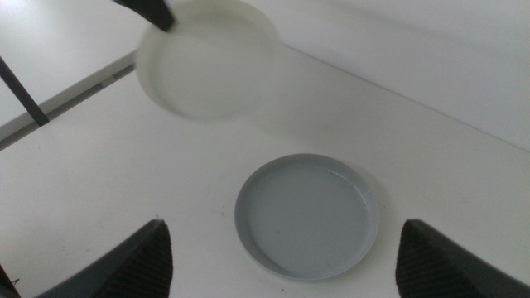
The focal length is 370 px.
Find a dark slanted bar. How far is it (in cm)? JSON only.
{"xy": [20, 91], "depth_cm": 59.0}
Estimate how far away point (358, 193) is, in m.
0.509
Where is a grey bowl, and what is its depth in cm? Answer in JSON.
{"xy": [306, 217], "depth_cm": 48.9}
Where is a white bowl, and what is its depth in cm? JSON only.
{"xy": [207, 57], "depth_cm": 49.0}
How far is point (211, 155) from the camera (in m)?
0.579
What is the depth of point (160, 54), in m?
0.479
